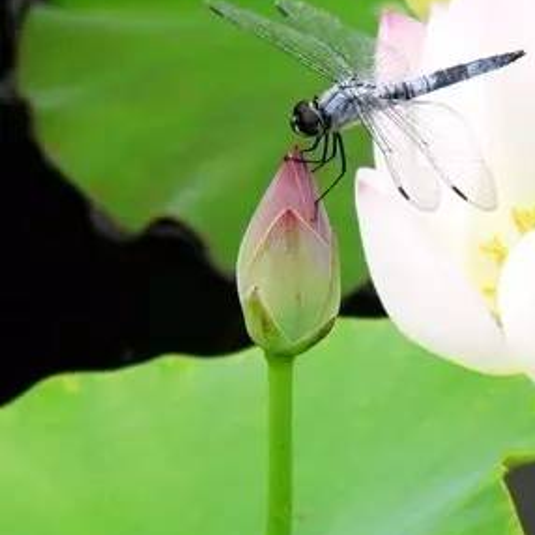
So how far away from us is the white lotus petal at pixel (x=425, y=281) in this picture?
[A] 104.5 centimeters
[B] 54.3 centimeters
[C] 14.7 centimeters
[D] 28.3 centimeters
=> B
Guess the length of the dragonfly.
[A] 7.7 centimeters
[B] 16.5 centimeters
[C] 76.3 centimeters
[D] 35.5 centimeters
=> A
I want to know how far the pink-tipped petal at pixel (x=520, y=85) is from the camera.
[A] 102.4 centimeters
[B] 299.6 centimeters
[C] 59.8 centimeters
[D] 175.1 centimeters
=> C
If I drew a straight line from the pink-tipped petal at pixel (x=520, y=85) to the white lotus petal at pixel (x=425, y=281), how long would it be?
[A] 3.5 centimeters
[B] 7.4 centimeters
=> B
